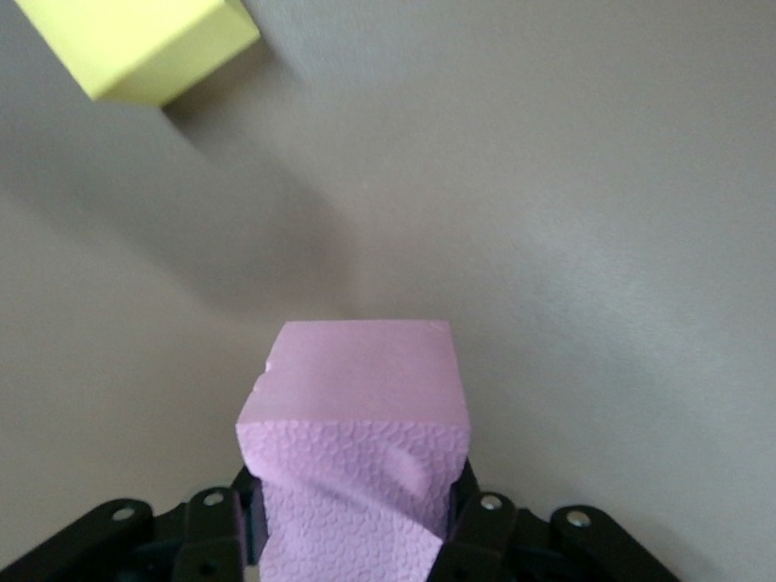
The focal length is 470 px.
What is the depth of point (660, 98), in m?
0.236
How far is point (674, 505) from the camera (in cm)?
32.2
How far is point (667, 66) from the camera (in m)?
0.231
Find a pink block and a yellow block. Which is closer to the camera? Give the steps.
Pink block: pixel (354, 421), depth ≈ 11.7 cm
Yellow block: pixel (138, 51), depth ≈ 16.9 cm
Depths: 11.7 < 16.9
Closer to the camera: pink block
